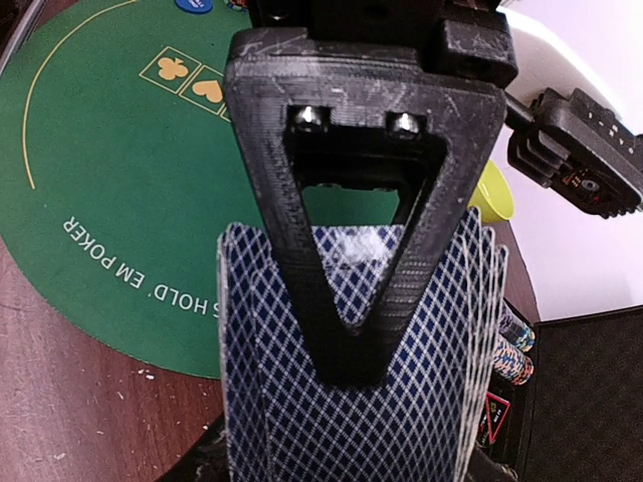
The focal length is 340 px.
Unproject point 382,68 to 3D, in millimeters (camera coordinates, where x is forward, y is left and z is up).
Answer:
(66, -12, 36)

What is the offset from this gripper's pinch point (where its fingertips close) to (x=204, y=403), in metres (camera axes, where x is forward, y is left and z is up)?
(0.108, 0.083, -0.055)

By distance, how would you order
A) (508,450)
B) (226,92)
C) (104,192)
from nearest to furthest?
1. (226,92)
2. (104,192)
3. (508,450)

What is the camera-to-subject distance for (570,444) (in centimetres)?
27.3

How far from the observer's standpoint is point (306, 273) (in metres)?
0.075

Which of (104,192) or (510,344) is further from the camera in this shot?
(510,344)

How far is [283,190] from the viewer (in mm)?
72

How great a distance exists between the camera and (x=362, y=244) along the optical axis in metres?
0.083

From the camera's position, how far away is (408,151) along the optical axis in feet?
0.256

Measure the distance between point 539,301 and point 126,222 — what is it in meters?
0.608

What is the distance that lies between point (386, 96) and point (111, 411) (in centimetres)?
22.3

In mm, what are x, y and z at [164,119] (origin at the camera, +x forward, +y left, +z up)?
(258, 138, 101)

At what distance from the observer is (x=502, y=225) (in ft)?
1.743

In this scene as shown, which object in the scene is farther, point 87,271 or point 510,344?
point 510,344

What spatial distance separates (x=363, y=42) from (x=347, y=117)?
19 mm

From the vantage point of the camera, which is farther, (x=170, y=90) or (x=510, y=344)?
(x=510, y=344)

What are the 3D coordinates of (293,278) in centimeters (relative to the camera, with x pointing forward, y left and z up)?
(7.6, 0.7, -0.9)

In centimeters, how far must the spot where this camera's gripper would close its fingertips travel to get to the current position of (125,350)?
15.9

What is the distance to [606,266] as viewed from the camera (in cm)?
41.7

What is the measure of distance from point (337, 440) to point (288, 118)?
0.076 metres

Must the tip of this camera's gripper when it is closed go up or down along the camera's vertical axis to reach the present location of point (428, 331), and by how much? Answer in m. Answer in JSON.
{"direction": "up", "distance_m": 0.031}

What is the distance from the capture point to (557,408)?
31.3 centimetres

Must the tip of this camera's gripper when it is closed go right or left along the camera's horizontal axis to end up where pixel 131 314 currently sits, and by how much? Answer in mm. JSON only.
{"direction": "left", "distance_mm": 128}

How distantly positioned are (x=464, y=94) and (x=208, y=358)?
214 mm

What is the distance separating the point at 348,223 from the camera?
1.074 feet

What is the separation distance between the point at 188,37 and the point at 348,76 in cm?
34.1

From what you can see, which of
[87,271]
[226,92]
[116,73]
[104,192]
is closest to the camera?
[226,92]
